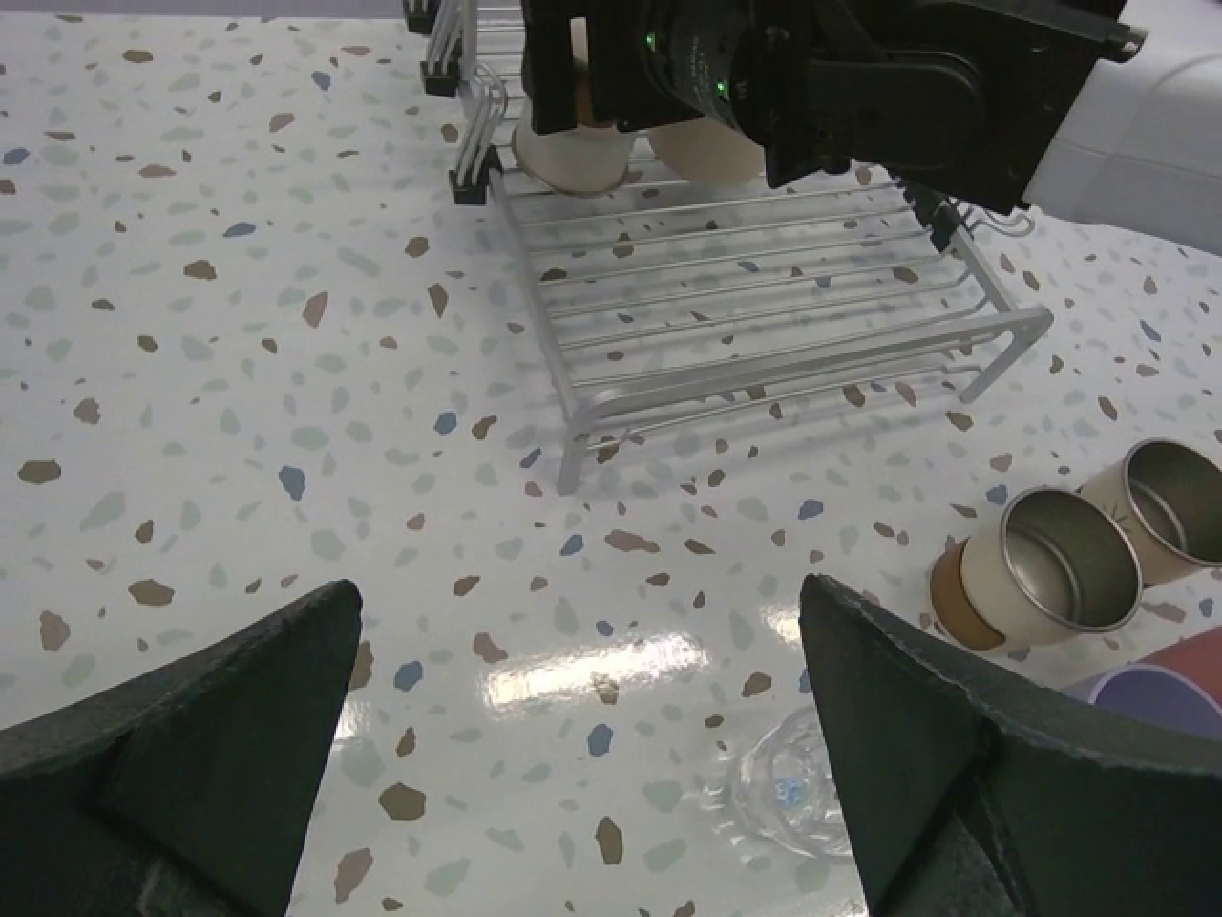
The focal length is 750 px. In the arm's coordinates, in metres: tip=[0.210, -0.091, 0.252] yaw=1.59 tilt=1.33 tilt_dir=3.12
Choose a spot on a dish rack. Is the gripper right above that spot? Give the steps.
Dish rack: pixel (690, 304)
Spot straight below the gripper: (518, 746)
Gap right in the picture ≈ 0.099 m
Gap up in the picture ≈ 0.287 m
Picture right, in the arm's axes = (cos(yaw), sin(yaw)) = (cos(1.59), sin(1.59)) = (-0.019, 1.000)
Picture up, in the arm's axes = (-sin(yaw), cos(yaw)) = (-1.000, -0.019)
Move = gap right × picture right + gap up × picture up = 0.099 × (-0.019, 1.000) + 0.287 × (-1.000, -0.019) = (-0.289, 0.094) m
Goal = tip + move = (0.210, -0.091) + (-0.289, 0.094) = (-0.079, 0.003) m
Length of the move = √((-0.289)² + 0.094²) = 0.304 m
Lined up (within 0.02 m)? 0.304 ≥ 0.02, so no
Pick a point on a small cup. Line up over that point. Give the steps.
Small cup: pixel (1051, 574)
Spot straight below the gripper: (518, 746)
Gap right in the picture ≈ 0.295 m
Gap up in the picture ≈ 0.094 m
Picture right, in the arm's axes = (cos(yaw), sin(yaw)) = (cos(1.59), sin(1.59)) = (-0.019, 1.000)
Picture up, in the arm's axes = (-sin(yaw), cos(yaw)) = (-1.000, -0.019)
Move = gap right × picture right + gap up × picture up = 0.295 × (-0.019, 1.000) + 0.094 × (-1.000, -0.019) = (-0.100, 0.293) m
Goal = tip + move = (0.210, -0.091) + (-0.100, 0.293) = (0.110, 0.202) m
Length of the move = √((-0.100)² + 0.293²) = 0.310 m
Already lined up (within 0.02 m)? 0.310 ≥ 0.02, so no
